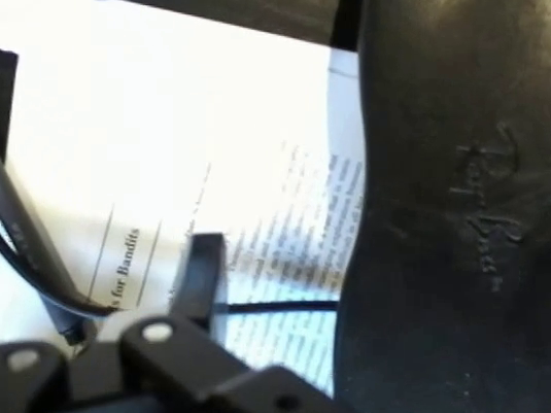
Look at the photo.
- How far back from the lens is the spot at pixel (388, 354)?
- 20.6 cm.
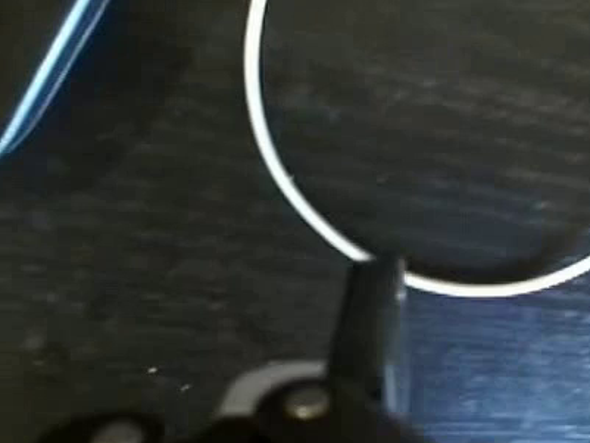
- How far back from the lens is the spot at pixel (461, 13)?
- 31.0 cm.
